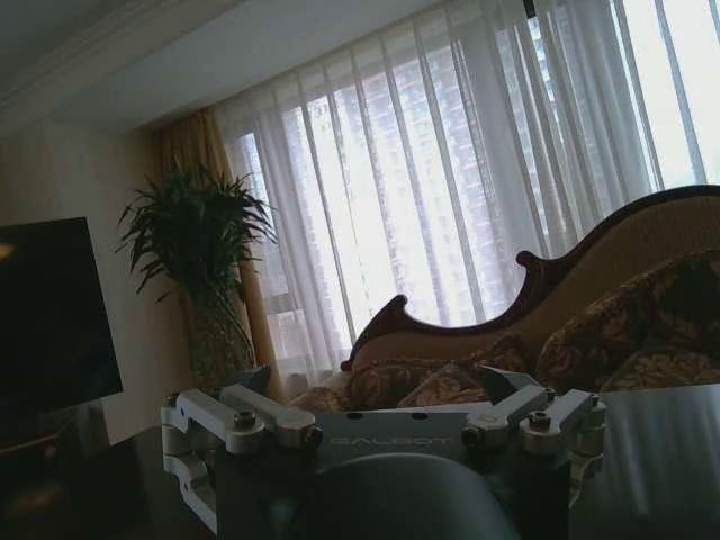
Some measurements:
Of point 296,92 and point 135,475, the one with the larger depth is point 296,92.
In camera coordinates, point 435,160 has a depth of 2.39 m.
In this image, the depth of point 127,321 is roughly 2.61 m.
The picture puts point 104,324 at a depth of 2.23 m.
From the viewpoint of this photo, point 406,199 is 2.47 m away.
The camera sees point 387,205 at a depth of 2.51 m.
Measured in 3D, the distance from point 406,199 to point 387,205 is 0.12 m.
